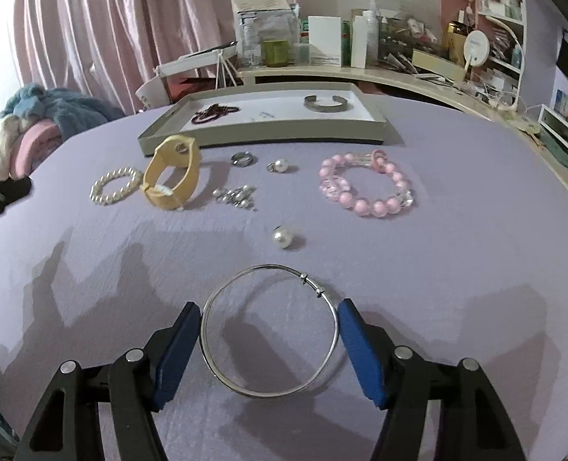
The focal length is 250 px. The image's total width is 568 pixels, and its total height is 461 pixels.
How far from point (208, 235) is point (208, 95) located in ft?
1.091

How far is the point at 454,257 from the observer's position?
0.147 m

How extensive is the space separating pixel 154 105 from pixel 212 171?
1.957 feet

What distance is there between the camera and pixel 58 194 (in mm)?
253

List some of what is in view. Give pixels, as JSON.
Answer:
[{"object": "silver bangle", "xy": [268, 330]}]

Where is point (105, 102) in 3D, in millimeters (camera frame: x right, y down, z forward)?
(-901, -680, 908)

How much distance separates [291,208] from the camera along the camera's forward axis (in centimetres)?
18.7

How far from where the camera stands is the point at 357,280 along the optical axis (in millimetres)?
142

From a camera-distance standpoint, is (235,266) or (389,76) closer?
(235,266)

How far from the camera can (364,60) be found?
66.0cm

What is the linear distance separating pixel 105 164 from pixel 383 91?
2.448ft

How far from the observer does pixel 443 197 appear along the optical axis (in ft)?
0.627

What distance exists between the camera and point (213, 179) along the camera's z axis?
0.222 metres

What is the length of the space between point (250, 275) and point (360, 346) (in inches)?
3.29

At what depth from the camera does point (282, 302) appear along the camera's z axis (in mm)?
135

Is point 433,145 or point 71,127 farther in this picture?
point 71,127

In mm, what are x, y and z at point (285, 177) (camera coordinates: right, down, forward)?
(1, -47, 216)

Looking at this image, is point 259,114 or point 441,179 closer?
point 441,179
